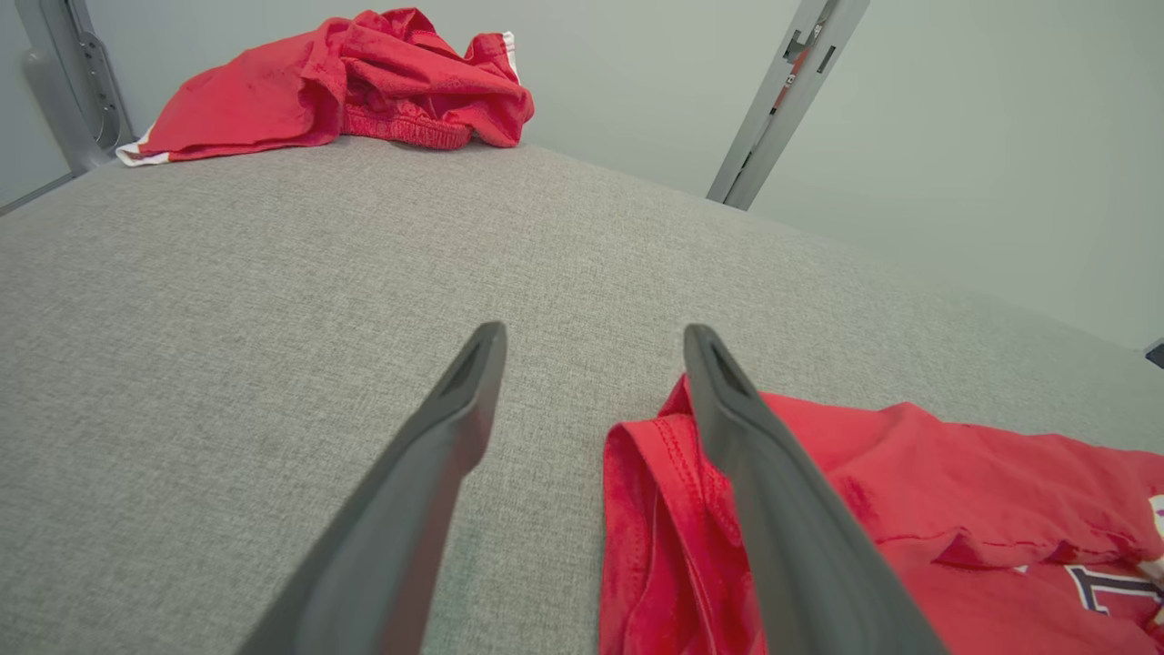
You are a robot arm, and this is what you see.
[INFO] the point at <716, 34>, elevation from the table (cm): 6.6
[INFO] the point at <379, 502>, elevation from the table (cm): 10.0
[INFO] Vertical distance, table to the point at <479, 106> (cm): 1.9
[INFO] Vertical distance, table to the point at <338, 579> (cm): 10.1
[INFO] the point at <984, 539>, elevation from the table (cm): 1.9
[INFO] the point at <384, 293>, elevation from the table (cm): 0.0
